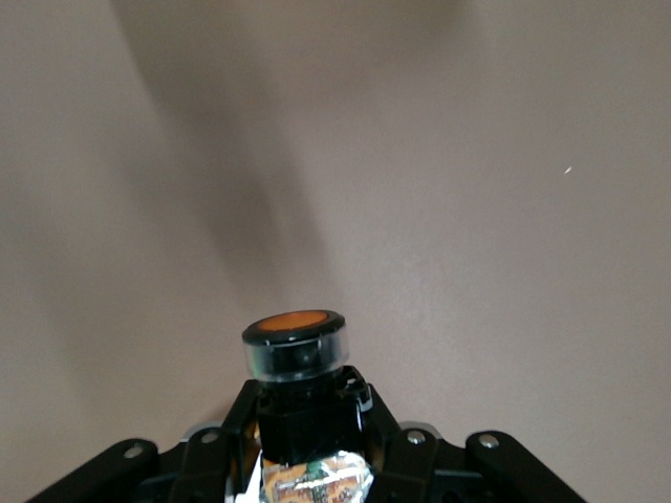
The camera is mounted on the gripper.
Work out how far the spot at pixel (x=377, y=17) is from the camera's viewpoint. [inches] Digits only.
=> 12.0
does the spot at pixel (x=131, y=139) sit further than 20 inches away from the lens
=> No.
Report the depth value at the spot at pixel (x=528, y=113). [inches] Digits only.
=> 12.3
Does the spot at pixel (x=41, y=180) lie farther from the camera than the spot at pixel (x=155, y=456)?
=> Yes.
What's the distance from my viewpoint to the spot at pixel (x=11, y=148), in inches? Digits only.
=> 11.9
